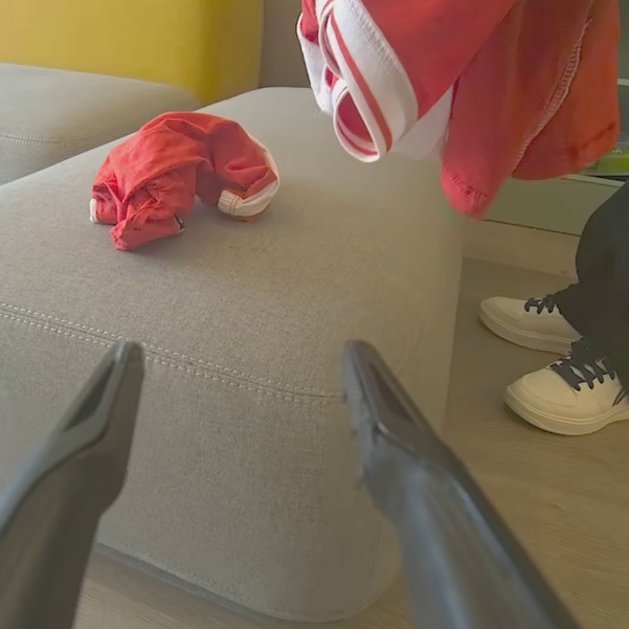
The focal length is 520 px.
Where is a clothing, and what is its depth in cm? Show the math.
Pixel: (192, 155)
Endpoints: (93, 195), (267, 151)
Size in the image = √((267 - 93)² + (195 - 151)²) = 179 px
Physical size ≈ 16.8 cm
Depth = focal length × physical size / size in the image = 520 × 16.8 / 179 = 48.8 cm
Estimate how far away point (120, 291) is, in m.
0.42
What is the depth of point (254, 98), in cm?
108.3
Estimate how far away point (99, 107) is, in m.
0.98
